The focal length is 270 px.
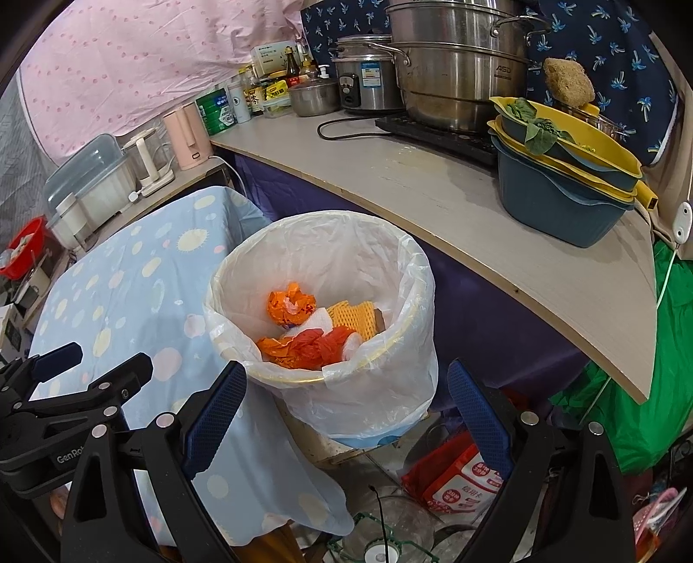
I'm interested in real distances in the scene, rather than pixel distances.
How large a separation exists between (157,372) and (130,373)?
197 millimetres

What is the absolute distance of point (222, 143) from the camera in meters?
0.72

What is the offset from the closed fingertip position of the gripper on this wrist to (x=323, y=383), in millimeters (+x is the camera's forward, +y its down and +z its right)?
(84, 40, -22)

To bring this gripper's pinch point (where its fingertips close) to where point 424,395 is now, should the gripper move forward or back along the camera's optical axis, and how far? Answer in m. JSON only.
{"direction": "forward", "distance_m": 0.141}

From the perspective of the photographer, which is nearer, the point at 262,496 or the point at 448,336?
the point at 262,496

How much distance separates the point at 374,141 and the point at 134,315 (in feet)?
1.84

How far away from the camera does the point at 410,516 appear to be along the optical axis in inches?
18.82

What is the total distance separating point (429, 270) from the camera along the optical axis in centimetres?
27.0

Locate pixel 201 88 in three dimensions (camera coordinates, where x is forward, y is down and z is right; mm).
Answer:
(768, -864, -626)

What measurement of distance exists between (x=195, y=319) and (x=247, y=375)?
138 mm

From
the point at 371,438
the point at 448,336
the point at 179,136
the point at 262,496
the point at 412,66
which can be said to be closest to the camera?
the point at 262,496

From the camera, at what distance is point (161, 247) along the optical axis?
0.42 meters

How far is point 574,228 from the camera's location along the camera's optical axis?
0.24 meters

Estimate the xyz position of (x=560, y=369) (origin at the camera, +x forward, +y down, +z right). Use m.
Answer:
(0.339, 0.133, 0.362)

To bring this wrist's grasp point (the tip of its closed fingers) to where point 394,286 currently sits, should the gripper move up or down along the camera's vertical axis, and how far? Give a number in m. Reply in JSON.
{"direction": "up", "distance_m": 0.042}

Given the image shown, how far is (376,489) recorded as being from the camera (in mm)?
707

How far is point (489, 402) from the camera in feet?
0.25

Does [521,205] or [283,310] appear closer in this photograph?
[521,205]

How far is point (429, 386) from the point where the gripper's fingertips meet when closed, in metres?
0.18

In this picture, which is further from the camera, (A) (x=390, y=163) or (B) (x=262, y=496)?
(A) (x=390, y=163)

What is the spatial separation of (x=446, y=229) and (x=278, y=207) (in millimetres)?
673

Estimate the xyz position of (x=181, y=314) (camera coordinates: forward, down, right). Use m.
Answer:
(0.314, 0.032, -0.227)

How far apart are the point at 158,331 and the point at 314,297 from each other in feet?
0.86

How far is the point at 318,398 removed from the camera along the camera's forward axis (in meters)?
0.24

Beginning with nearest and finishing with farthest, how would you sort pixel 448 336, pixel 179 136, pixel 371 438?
1. pixel 371 438
2. pixel 448 336
3. pixel 179 136

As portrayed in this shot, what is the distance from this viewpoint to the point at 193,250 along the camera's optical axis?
0.40 m

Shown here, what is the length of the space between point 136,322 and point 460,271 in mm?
460
